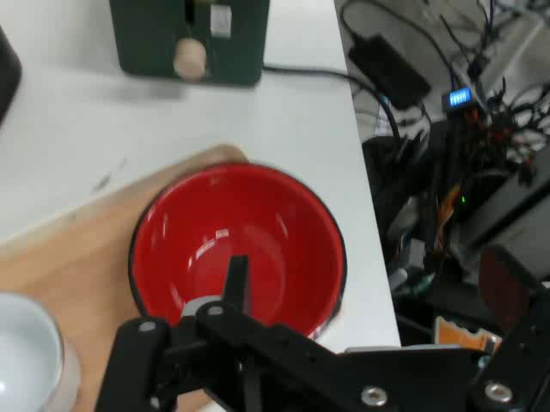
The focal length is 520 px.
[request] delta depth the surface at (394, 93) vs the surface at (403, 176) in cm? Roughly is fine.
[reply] 25 centimetres
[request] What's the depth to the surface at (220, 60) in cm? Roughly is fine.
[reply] 46 centimetres
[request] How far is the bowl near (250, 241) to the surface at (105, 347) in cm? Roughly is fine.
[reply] 14 centimetres
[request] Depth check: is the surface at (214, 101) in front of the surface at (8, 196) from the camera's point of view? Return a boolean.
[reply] false
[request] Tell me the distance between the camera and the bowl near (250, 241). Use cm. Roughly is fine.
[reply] 43 centimetres
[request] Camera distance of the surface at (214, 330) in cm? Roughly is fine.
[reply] 13 centimetres
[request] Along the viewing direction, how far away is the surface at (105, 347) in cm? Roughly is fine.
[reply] 39 centimetres
